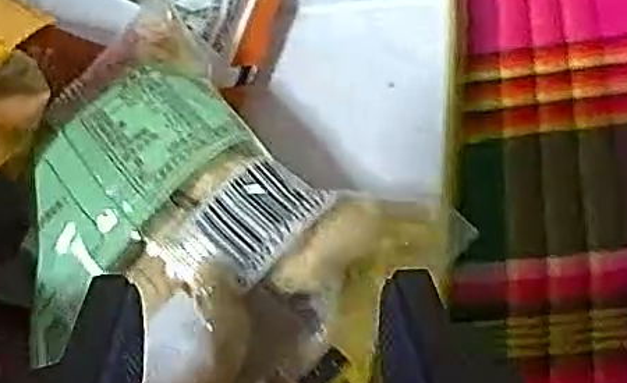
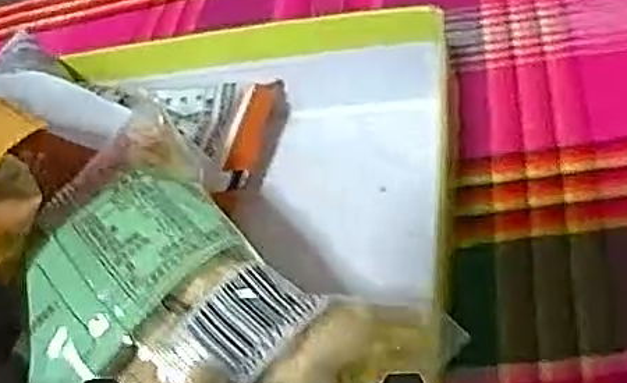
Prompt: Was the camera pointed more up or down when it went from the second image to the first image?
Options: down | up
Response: down

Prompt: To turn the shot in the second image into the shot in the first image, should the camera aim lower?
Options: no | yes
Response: yes

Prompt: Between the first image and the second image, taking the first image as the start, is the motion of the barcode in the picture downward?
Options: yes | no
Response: yes

